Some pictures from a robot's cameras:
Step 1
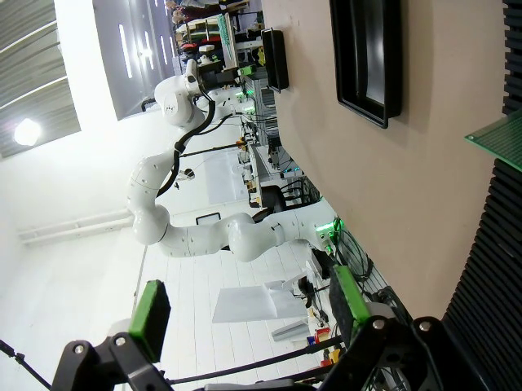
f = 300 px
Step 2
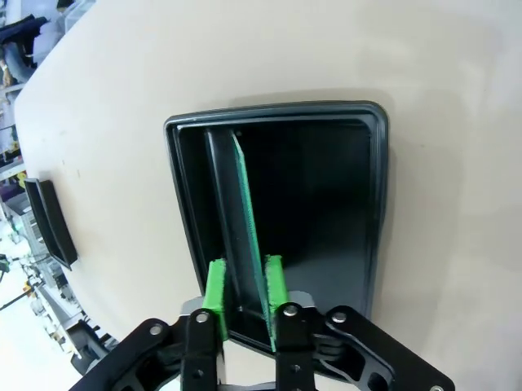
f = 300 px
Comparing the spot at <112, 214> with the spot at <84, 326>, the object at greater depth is the spot at <84, 326>.
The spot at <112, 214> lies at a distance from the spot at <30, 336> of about 239 cm.
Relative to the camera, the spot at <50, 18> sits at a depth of 182 cm.
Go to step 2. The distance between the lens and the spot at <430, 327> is 16 cm.
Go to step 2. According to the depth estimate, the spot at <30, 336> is 165 cm from the camera.
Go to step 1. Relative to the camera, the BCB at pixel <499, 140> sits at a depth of 12 cm.
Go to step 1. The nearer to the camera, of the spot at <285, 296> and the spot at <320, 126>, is the spot at <320, 126>.
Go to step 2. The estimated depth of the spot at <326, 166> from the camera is 16 cm.
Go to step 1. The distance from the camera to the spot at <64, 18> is 300 cm.
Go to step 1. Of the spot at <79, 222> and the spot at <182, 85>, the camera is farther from the spot at <79, 222>.
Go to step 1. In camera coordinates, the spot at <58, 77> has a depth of 342 cm.
